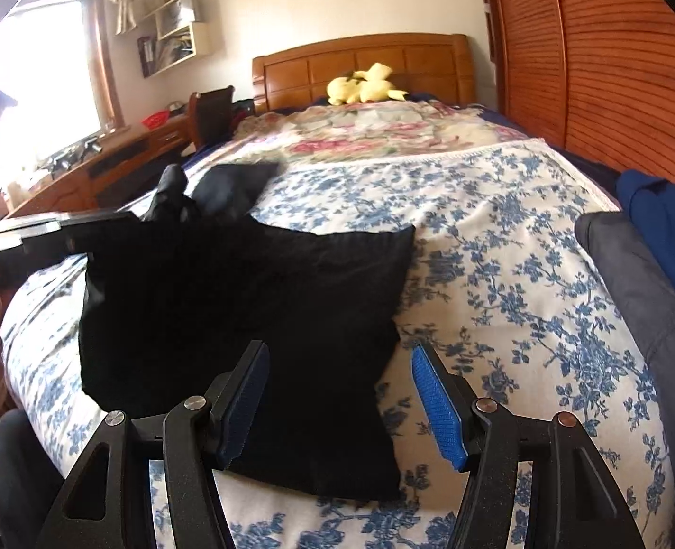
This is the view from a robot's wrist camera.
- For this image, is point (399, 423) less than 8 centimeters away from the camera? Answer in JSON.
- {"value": false}
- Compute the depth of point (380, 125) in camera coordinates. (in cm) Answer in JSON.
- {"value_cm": 118.2}
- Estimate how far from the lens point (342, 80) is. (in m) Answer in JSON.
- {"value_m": 1.444}
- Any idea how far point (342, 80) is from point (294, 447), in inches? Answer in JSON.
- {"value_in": 70.4}
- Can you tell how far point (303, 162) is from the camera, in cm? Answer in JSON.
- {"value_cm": 82.0}
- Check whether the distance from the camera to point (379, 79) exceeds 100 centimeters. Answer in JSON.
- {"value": true}
